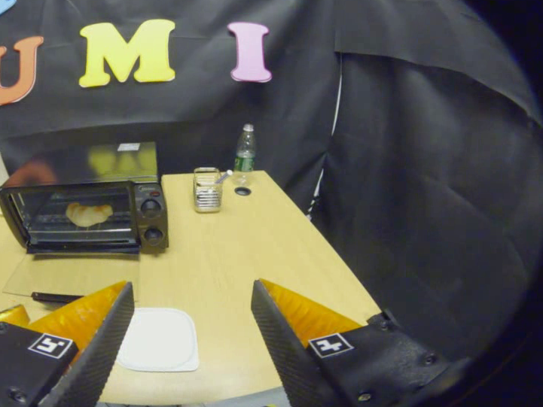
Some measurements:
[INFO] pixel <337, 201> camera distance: 1211 millimeters
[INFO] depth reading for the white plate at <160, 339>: 287 millimeters
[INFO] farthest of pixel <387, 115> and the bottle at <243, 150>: Pixel <387, 115>
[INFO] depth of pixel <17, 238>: 275 millimeters
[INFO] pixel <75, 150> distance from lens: 428 millimeters
